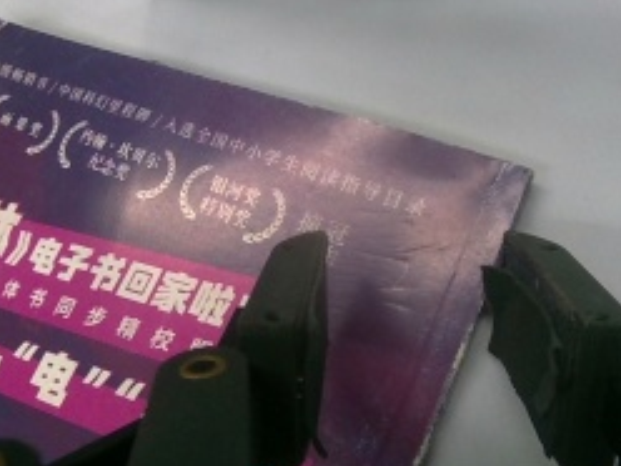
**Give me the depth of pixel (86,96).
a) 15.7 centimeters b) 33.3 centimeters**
a

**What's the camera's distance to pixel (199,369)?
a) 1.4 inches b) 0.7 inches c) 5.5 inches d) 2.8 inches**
d

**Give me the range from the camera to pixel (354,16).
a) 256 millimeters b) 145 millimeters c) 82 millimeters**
b

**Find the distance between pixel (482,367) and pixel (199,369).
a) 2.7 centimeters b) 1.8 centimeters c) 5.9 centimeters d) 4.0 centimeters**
c

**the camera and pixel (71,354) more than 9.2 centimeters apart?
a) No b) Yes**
b

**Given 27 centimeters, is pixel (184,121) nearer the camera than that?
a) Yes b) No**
a

